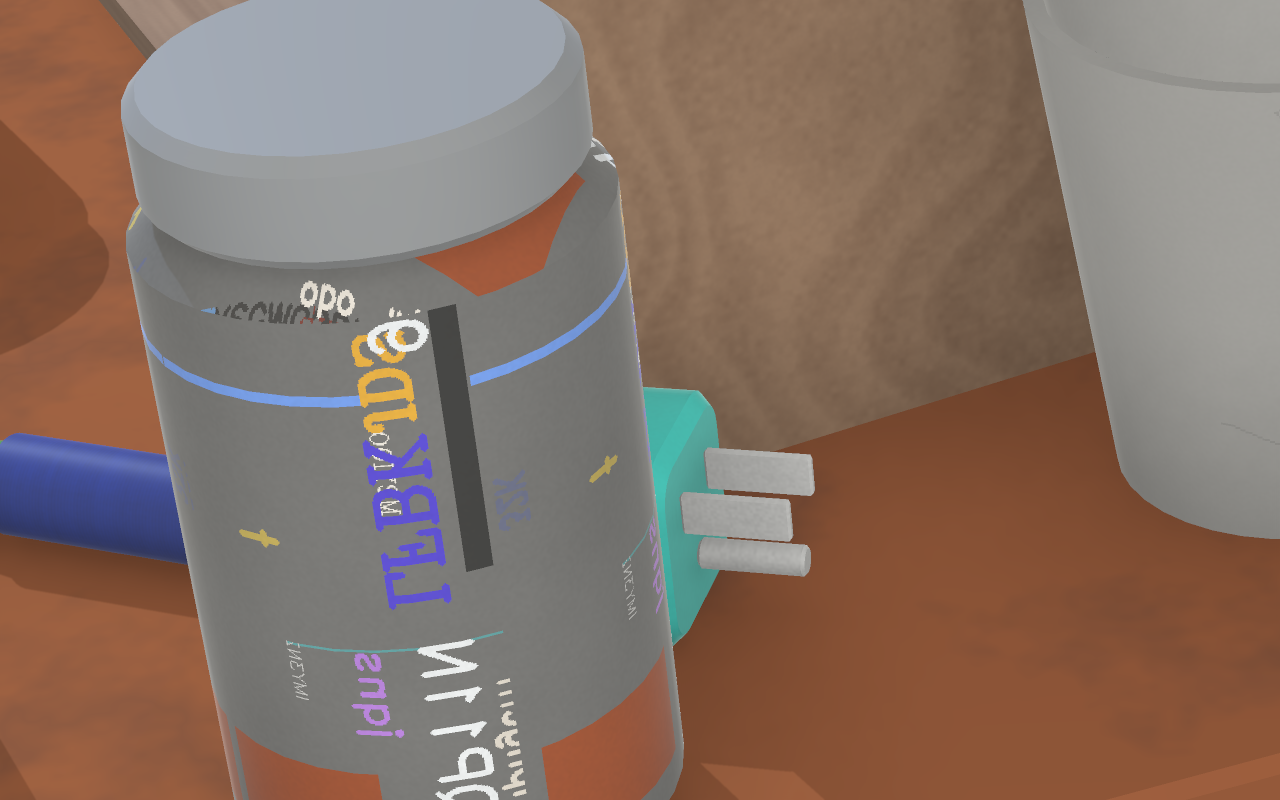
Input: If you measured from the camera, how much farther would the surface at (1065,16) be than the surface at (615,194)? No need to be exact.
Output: 90 mm
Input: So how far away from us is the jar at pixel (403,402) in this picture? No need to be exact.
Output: 411 mm
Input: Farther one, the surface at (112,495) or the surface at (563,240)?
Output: the surface at (112,495)
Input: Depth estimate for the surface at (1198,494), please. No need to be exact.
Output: 518 mm
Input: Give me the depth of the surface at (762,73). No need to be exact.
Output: 523 mm
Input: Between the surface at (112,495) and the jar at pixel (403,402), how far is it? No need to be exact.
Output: 137 mm
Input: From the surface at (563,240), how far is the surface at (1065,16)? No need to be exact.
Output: 132 mm
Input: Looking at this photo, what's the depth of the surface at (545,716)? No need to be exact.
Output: 439 mm
